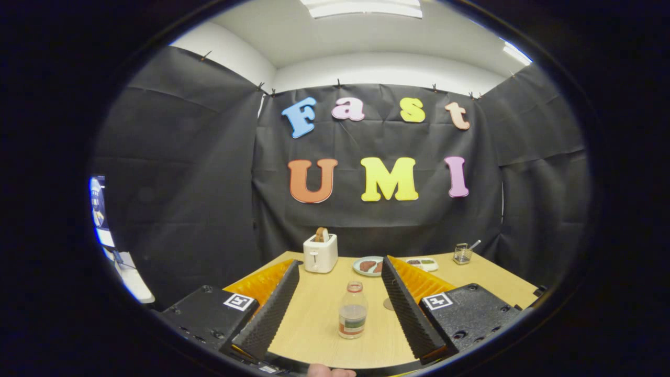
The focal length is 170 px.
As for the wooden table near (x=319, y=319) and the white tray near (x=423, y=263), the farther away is the white tray.
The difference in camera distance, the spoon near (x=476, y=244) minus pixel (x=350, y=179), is -47.3 centimetres.
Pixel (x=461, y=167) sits 101.8 centimetres from the camera.
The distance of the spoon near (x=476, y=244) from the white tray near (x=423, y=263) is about 30.7 centimetres.
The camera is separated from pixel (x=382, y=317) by 37.7 centimetres.
